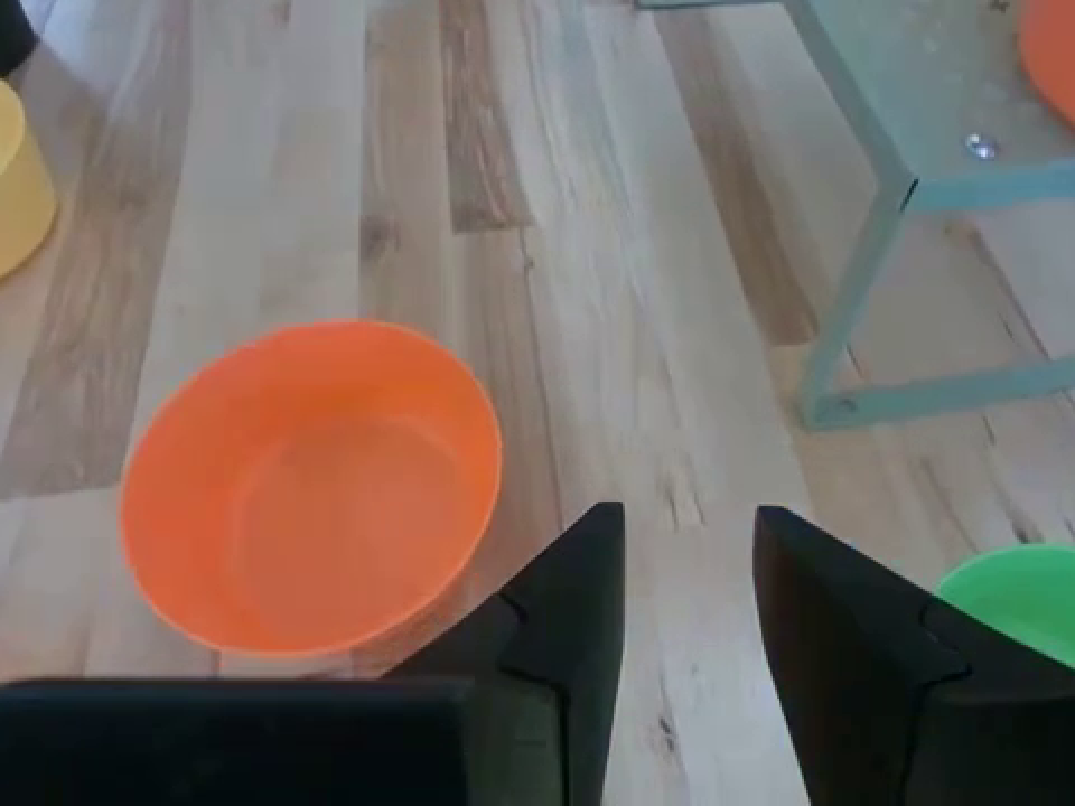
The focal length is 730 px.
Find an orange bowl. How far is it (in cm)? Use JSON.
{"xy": [312, 493], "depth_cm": 27.0}
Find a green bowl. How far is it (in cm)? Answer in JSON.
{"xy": [1069, 601], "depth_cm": 22.9}
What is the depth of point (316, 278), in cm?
32.6
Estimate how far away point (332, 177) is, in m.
0.360
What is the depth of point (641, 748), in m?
0.233
